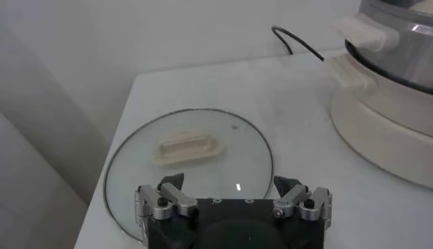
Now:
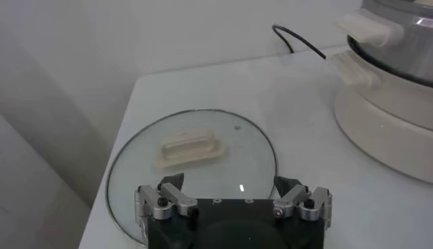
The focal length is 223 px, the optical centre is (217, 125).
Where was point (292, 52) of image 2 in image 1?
[291, 53]
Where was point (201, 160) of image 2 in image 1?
[199, 159]
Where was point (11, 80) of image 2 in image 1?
[9, 76]
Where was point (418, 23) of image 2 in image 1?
[413, 29]
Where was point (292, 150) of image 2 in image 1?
[289, 151]
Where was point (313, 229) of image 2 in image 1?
on the gripper
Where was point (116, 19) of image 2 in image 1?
[117, 18]
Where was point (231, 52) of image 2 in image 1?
[231, 52]
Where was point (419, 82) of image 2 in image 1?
[413, 87]
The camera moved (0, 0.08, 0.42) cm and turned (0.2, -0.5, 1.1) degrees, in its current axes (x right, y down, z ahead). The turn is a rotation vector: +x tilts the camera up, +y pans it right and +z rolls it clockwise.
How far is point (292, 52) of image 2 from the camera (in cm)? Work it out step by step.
In image 1: (291, 53)
Lens distortion: small
With the camera's turn undone = (291, 53) rotated by (-0.2, 0.5, -1.1) degrees = (292, 52)
Shift in x = 292 - 292 = 0 px, too small to triangulate
Estimated depth ≈ 65.2 cm
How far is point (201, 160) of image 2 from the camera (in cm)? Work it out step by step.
In image 1: (199, 159)
Lens distortion: small
With the camera's turn undone = (199, 159) rotated by (-0.2, 0.5, -1.1) degrees = (202, 160)
Shift in x = 202 - 201 = 1 px, too small to triangulate
Estimated depth ≈ 37.1 cm
